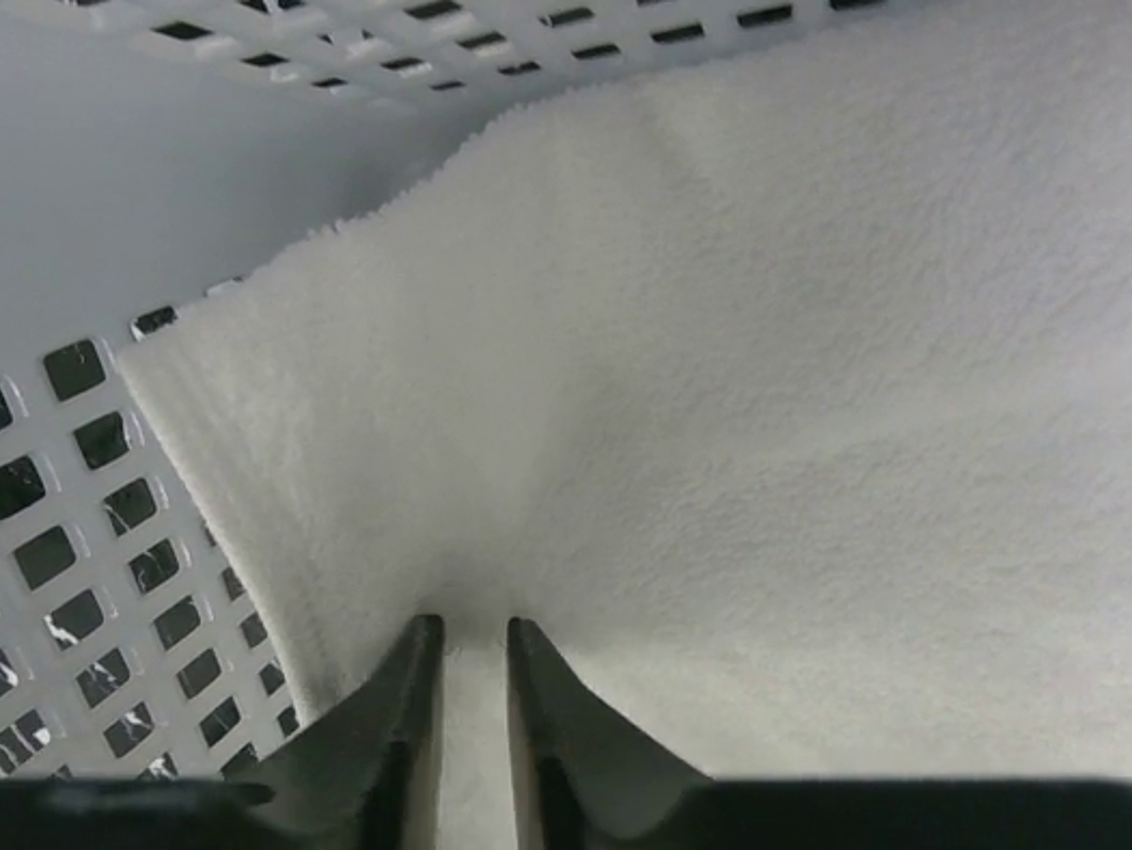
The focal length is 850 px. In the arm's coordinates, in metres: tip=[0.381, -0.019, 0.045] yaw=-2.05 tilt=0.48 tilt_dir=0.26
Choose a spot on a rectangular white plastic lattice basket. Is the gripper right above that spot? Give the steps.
Rectangular white plastic lattice basket: pixel (24, 518)
Going straight down, the gripper lands at: (472, 637)
Offset right in the image ≈ -0.044 m
Offset up in the image ≈ 0.039 m
Image right, in the arm's axes = (cos(yaw), sin(yaw)) = (cos(-2.05), sin(-2.05)) = (-0.461, -0.887)
Image up, in the arm's axes = (-sin(yaw), cos(yaw)) = (0.887, -0.461)
Move = offset right × image right + offset up × image up = -0.044 × (-0.461, -0.887) + 0.039 × (0.887, -0.461) = (0.055, 0.021) m
Target = tip + move = (0.381, -0.019) + (0.055, 0.021) = (0.436, 0.002) m
Length of the move = √(0.055² + 0.021²) = 0.059 m
Lined up (within 0.02 m)? 0.059 ≥ 0.02, so no
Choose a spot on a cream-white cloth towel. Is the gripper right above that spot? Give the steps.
Cream-white cloth towel: pixel (820, 387)
Going straight down, the gripper lands at: (472, 637)
Offset right in the image ≈ 0.048 m
Offset up in the image ≈ 0.050 m
Image right, in the arm's axes = (cos(yaw), sin(yaw)) = (cos(-2.05), sin(-2.05)) = (-0.461, -0.887)
Image up, in the arm's axes = (-sin(yaw), cos(yaw)) = (0.887, -0.461)
Move = offset right × image right + offset up × image up = 0.048 × (-0.461, -0.887) + 0.050 × (0.887, -0.461) = (0.022, -0.066) m
Target = tip + move = (0.381, -0.019) + (0.022, -0.066) = (0.403, -0.085) m
Length of the move = √(0.022² + (-0.066)²) = 0.070 m
Lined up (within 0.02 m)? 0.070 ≥ 0.02, so no
